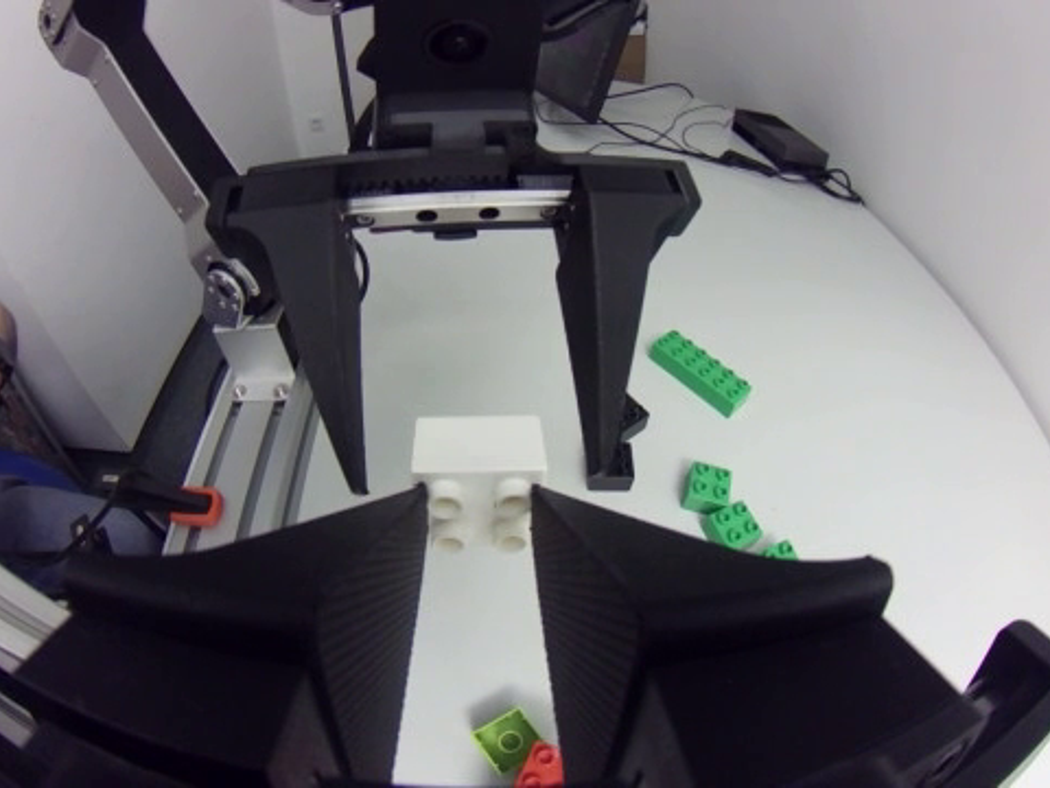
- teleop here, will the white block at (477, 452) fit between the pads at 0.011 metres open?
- no
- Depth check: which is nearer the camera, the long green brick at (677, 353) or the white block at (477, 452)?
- the white block
